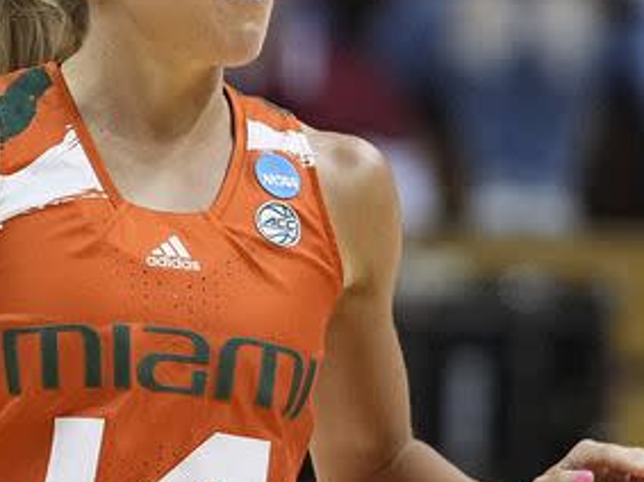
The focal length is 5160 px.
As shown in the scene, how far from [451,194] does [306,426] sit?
12.6m

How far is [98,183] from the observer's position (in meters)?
6.64

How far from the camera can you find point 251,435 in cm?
659

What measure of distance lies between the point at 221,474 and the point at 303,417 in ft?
1.07

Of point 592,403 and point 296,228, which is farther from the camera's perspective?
point 592,403

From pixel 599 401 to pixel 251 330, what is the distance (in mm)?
9949

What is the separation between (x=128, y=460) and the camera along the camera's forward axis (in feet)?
21.0

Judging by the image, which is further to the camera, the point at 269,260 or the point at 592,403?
the point at 592,403

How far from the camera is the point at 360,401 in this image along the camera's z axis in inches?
291

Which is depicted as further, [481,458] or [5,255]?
[481,458]

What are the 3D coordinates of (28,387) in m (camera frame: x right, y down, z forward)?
(-0.36, 0.18, 6.41)

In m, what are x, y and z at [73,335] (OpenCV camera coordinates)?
(-0.31, 0.12, 6.41)

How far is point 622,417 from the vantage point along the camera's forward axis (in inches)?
698

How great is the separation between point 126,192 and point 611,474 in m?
0.75

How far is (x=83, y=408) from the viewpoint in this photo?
641 centimetres

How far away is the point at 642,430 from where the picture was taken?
17717 mm

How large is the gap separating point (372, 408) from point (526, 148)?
37.3 ft

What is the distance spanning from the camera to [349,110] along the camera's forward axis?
17.9 metres

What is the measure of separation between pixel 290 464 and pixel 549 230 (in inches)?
464

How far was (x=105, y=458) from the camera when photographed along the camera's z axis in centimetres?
640

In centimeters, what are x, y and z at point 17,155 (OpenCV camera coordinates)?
(-39, -11, 660)
